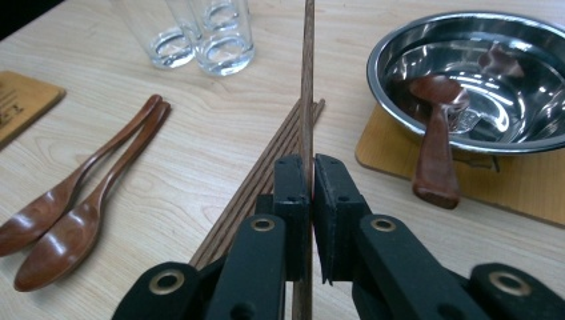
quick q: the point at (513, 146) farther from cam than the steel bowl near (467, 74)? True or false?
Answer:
False
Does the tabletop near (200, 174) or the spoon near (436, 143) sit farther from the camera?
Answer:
Looks like the tabletop.
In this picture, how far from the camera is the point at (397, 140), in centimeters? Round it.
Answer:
Close to 22 centimeters.
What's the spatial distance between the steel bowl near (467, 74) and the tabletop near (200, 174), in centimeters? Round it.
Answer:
Close to 23 centimeters.
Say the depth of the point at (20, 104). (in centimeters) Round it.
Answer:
About 33 centimeters from the camera.
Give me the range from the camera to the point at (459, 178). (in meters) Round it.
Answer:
0.19 meters from the camera.
